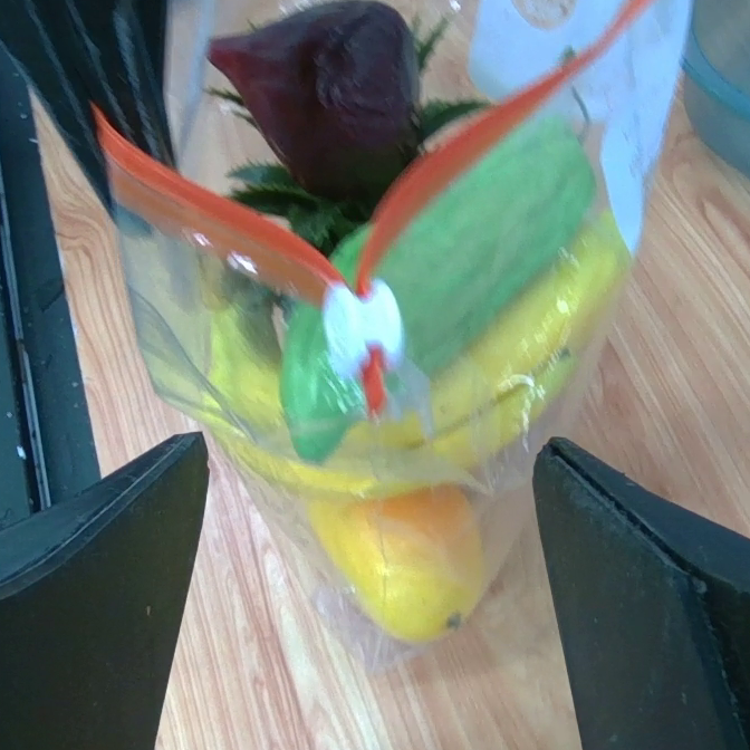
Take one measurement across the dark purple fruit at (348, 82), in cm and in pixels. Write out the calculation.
Real size: about 4.7 cm
Edges: (265, 141), (413, 37)
Apparent size = sqrt((413 - 265)^2 + (141 - 37)^2) = 181 px
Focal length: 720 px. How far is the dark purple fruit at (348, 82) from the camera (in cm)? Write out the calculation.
Distance from the camera = focal length * real size / apparent size = 720 * 4.7 / 181 = 18.7 cm
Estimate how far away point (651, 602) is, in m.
0.086
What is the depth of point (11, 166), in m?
0.481
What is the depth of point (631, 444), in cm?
34.5
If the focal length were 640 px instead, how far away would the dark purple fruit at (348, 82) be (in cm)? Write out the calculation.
Distance from the camera = focal length * real size / apparent size = 640 * 4.7 / 181 = 16.6 cm
